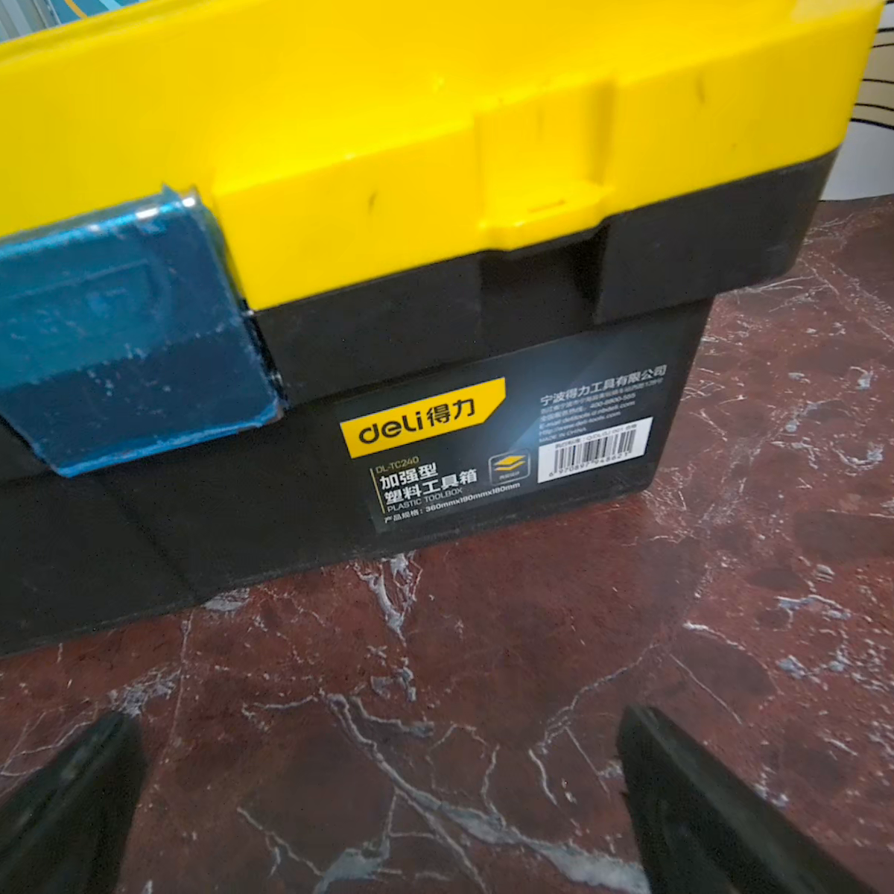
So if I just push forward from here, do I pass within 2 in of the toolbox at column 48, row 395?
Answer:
no
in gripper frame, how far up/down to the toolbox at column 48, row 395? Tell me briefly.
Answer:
It's 1.7 in up.
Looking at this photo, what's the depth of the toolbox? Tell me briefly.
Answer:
From the lens, the toolbox is about 4.7 in away.
